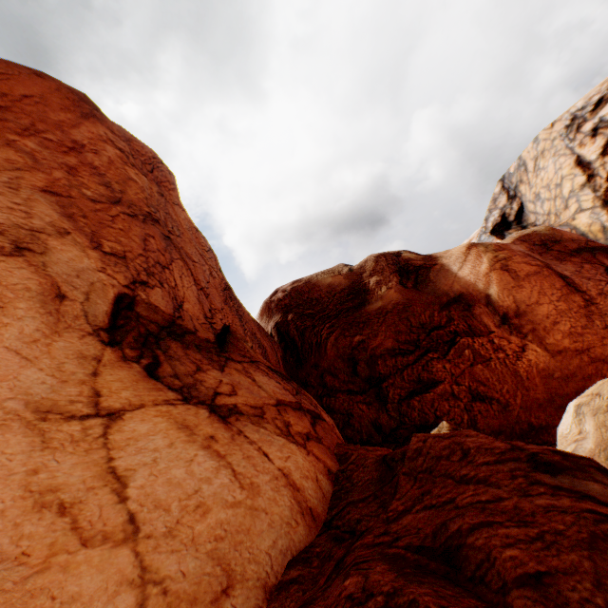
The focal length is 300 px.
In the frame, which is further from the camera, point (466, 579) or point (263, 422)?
point (263, 422)

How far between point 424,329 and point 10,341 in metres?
14.5

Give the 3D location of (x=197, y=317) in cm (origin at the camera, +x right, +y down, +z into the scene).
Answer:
(-297, 38, 845)

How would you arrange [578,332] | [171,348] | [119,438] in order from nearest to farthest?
[119,438]
[171,348]
[578,332]

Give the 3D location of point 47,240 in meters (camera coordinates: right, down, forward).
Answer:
(-4.52, -1.11, 5.36)

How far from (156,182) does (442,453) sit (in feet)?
39.3

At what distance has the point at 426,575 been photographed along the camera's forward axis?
2156mm

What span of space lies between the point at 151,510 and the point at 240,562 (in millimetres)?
1151

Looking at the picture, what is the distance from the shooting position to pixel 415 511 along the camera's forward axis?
9.85ft

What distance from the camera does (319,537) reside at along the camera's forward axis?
13.3ft

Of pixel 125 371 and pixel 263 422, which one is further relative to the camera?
pixel 263 422

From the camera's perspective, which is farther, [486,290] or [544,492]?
[486,290]

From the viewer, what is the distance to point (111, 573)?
279 cm

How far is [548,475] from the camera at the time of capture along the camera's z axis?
262cm

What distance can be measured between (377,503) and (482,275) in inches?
551

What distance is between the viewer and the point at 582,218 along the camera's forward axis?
66.3 feet

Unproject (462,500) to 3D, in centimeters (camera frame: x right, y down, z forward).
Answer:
(145, 179, 278)

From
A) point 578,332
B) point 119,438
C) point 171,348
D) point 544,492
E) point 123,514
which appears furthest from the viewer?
point 578,332

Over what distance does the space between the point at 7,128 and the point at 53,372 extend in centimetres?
650

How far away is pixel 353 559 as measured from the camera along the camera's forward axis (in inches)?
105

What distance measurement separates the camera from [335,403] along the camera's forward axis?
15477mm

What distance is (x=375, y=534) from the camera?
119 inches

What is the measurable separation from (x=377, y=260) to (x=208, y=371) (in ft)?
46.6
